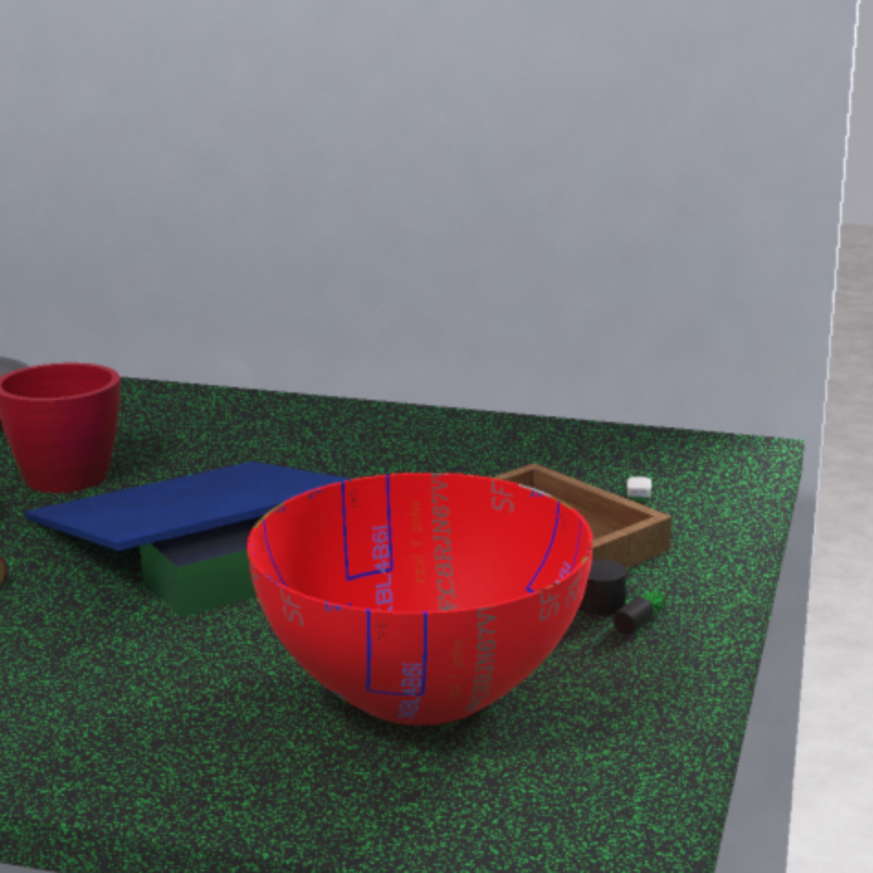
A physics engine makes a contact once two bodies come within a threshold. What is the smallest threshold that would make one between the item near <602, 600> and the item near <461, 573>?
55 mm
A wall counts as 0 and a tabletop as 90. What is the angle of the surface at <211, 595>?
0°
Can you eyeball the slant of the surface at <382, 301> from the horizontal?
90°
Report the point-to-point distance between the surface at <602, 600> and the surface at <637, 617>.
29 mm
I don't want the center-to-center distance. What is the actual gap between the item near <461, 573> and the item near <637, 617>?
59 mm
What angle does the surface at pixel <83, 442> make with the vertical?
12°
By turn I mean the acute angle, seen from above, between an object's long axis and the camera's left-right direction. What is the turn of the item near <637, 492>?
82°
